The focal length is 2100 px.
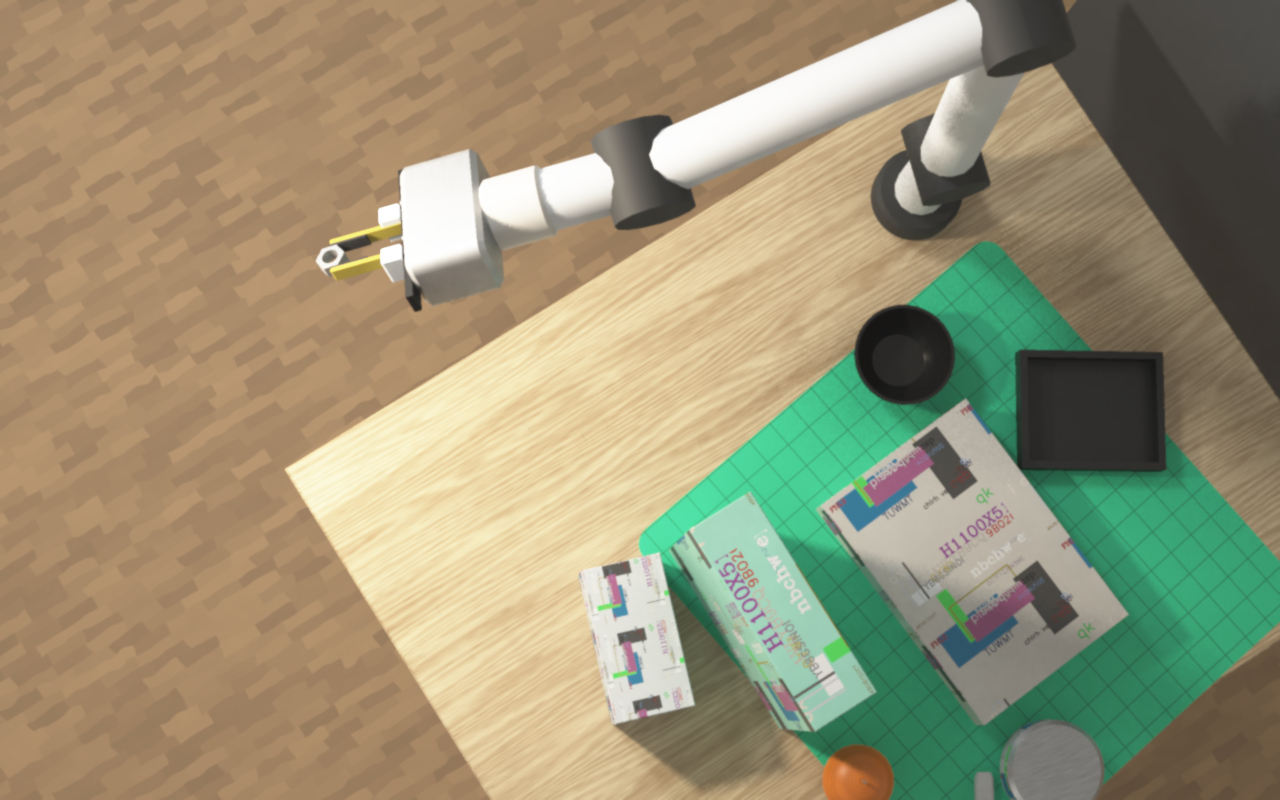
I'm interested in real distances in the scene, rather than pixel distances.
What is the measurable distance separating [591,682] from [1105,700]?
1.484 ft

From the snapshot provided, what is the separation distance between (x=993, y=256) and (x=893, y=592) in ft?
1.062

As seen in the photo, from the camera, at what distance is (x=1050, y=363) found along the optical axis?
6.173 feet

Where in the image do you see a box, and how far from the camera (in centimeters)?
(771,617), 161.7 centimeters

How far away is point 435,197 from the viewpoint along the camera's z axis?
1492 millimetres

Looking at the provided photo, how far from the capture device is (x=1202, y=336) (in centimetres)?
189.7

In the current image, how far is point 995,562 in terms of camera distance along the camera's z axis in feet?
5.973

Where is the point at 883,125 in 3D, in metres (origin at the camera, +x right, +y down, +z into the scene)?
(0.221, -0.250, 1.908)

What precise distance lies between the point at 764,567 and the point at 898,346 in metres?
0.336

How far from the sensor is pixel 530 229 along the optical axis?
4.856 feet

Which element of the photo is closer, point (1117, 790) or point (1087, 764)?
point (1087, 764)

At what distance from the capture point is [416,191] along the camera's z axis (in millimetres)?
1500

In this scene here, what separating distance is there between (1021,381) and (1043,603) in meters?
0.198

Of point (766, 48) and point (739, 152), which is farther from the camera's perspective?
point (766, 48)

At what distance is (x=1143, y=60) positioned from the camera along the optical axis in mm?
2062

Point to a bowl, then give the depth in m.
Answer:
(904, 354), 1.874 m

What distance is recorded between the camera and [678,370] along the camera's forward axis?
6.115 feet

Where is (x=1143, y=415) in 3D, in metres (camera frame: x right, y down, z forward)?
(0.451, 0.014, 1.880)

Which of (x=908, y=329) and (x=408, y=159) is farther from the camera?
(x=408, y=159)
